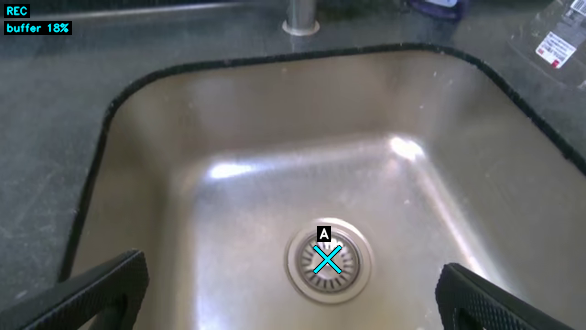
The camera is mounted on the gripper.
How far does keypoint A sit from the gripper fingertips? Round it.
28 cm

